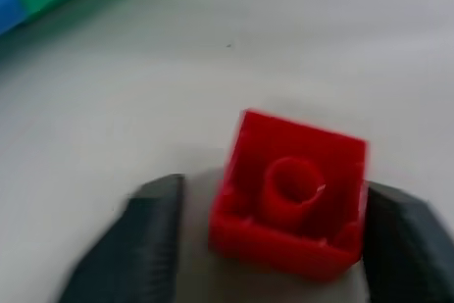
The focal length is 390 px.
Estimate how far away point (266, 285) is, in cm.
9.6
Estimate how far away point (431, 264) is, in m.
0.066
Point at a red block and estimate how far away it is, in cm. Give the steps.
Position in the image: (288, 210)
Endpoints: (276, 269), (314, 127)
Apparent size = √((314 − 276)² + (269 − 127)²) = 147 px
Actual size ≈ 3.6 cm
Distance from the camera = focal length × actual size ÷ apparent size = 390 × 3.6 ÷ 147 = 9.6 cm
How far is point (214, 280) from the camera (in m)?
0.096
